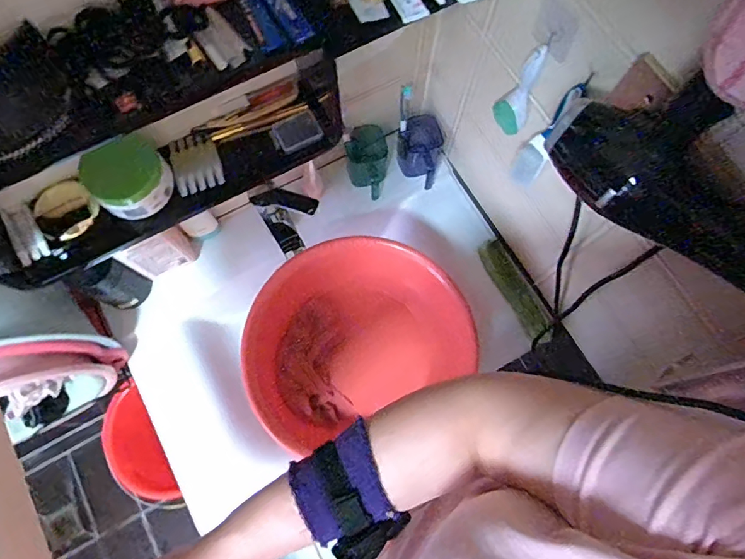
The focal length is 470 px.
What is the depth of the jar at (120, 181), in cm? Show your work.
Edges: (104, 144), (154, 215)
Real span across the line of sight ≈ 10.7 cm
Span in the image = sqrt((154 - 104)^2 + (215 - 144)^2) = 87 px
Distance from the camera = focal length * real span / span in the image = 470 * 10.7 / 87 = 57.8 cm
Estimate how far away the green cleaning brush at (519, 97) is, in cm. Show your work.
Edges: (540, 45), (510, 135)
Real span across the line of sight ≈ 12.3 cm
Span in the image = sqrt((540 - 510)^2 + (135 - 45)^2) = 95 px
Distance from the camera = focal length * real span / span in the image = 470 * 12.3 / 95 = 60.9 cm
